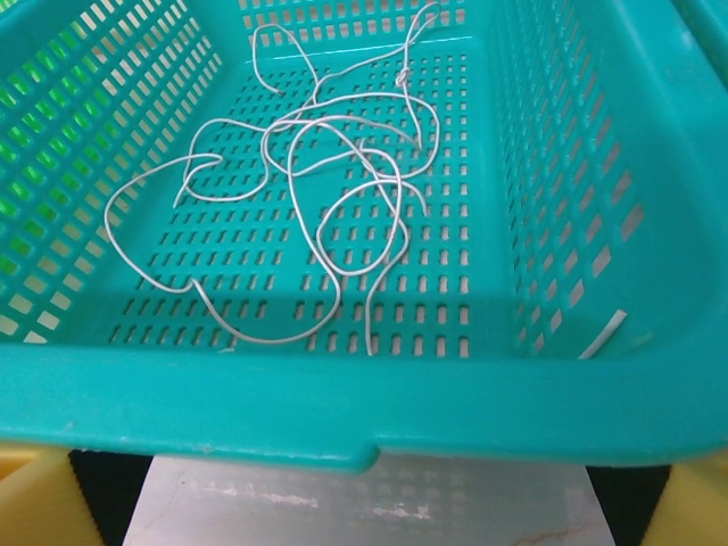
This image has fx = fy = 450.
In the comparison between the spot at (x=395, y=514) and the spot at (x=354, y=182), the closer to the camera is the spot at (x=395, y=514).
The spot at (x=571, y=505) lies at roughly 13.8 cm from the camera.
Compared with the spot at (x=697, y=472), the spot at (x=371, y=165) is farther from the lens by 17.4 cm.
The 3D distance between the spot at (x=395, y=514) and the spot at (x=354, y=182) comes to 16.2 cm.
